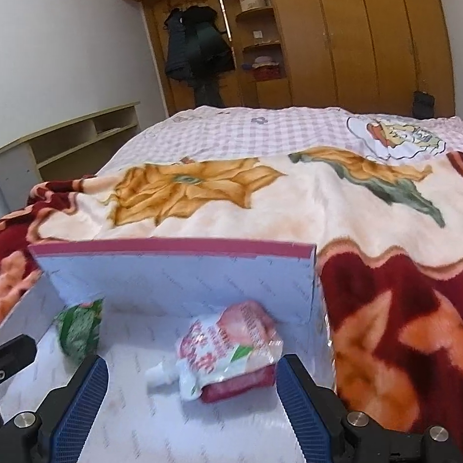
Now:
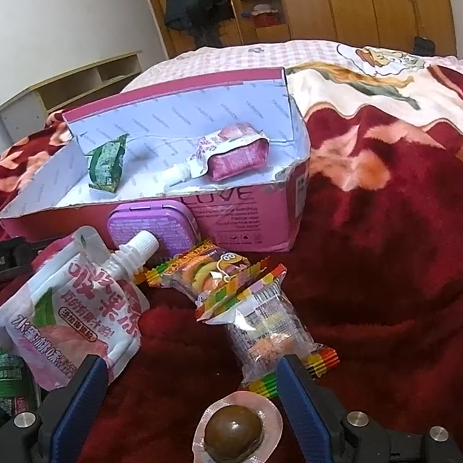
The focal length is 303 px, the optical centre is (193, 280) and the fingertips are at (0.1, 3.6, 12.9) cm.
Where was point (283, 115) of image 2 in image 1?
[303, 297]
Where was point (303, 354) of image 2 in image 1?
out of view
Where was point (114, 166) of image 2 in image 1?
[89, 342]
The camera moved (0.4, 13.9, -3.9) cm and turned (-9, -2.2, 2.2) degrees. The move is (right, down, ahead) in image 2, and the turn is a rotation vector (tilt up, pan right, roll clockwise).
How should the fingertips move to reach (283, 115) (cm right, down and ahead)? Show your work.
In image 1: (303, 297)
Lens distortion: too large to triangulate
Depth by eye ≈ 25.9 cm
Right of the camera ≈ 8.9 cm
Down from the camera ≈ -16.5 cm
From the fingertips = (right, down, depth) − fingertips = (8.9, -16.5, 25.9) − (0.1, 3.6, 12.9) = (8.8, -20.1, 13.0) cm
Between the fingers? no
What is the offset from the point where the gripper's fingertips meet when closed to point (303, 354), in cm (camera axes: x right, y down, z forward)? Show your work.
In image 1: out of view, so can't triangulate
Depth by eye ≈ 12.8 cm
Right of the camera ≈ 4.9 cm
Down from the camera ≈ 3.3 cm
From the fingertips = (right, down, depth) − fingertips = (4.9, 3.3, 12.8) − (0.1, 3.6, 12.9) = (4.8, -0.3, -0.1) cm
Between the fingers? maybe
